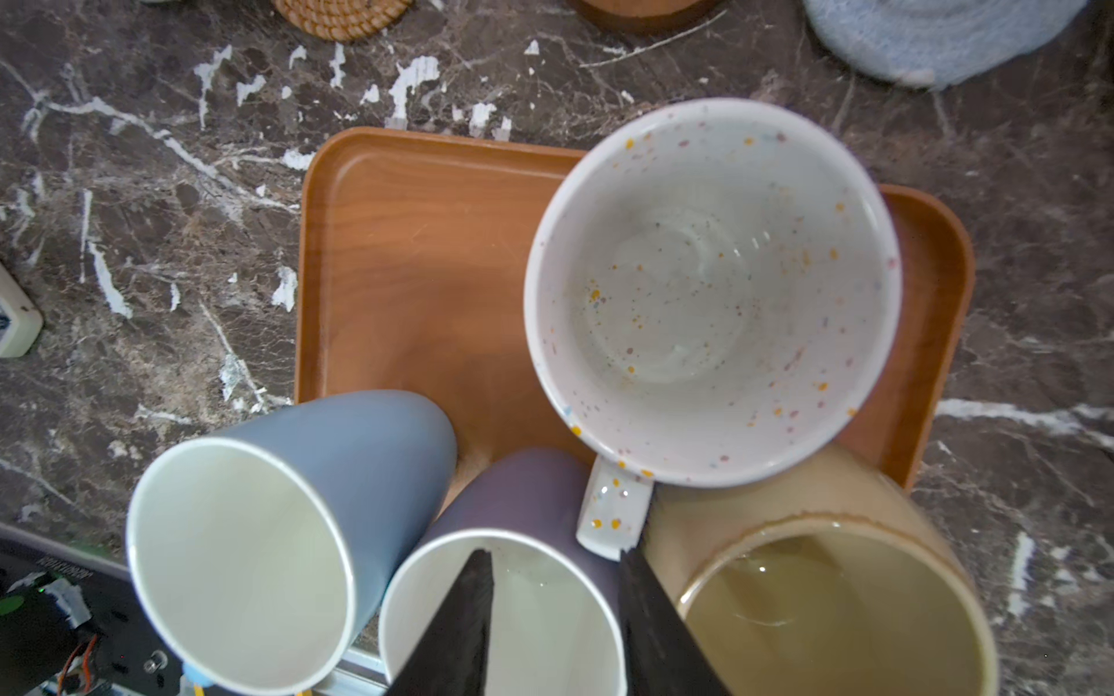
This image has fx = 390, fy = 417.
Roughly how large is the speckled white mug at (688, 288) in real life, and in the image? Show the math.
True size: about 8.9 cm
Opposite edges: (609, 137), (784, 469)
Size in pixels = sqrt((784 - 609)^2 + (469 - 137)^2) = 375 px
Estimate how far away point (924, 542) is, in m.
0.104
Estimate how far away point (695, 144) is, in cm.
10.2
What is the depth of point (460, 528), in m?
0.129
